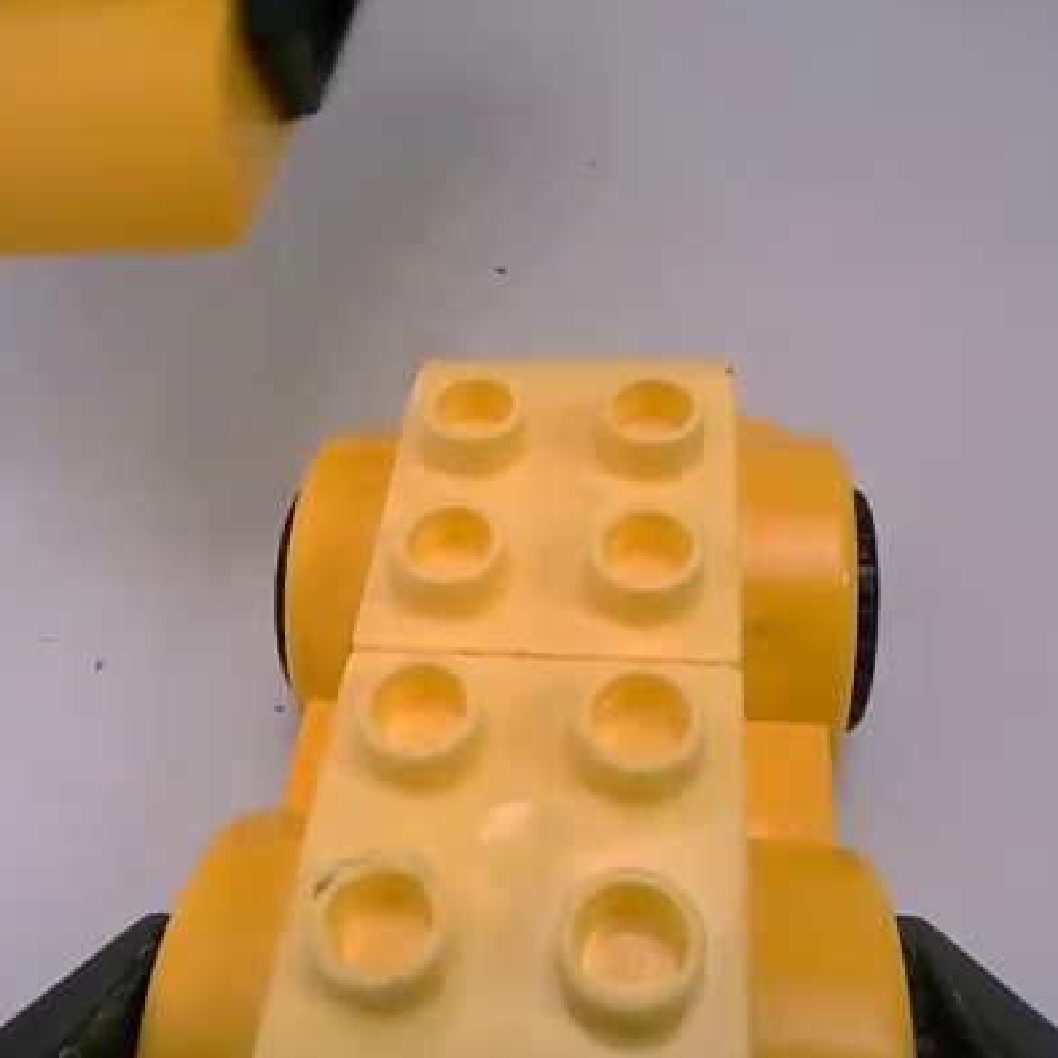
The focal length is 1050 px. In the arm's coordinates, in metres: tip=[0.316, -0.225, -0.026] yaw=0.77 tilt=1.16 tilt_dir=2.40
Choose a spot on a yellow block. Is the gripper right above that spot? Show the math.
Yellow block: at (98, 116)
Spot straight below the gripper: (517, 978)
Offset right in the picture ≈ -0.033 m
Offset up in the picture ≈ 0.065 m
Picture right, in the arm's axes = (cos(yaw), sin(yaw)) = (cos(0.77), sin(0.77)) = (0.718, 0.696)
Picture up, in the arm's axes = (-sin(yaw), cos(yaw)) = (-0.696, 0.718)
Move = offset right × picture right + offset up × picture up = -0.033 × (0.718, 0.696) + 0.065 × (-0.696, 0.718) = (-0.069, 0.024) m
Target = tip + move = (0.316, -0.225) + (-0.069, 0.024) = (0.247, -0.201) m
Length of the move = √((-0.069)² + 0.024²) = 0.073 m
Lined up (within 0.02 m)? 0.073 ≥ 0.02, so no
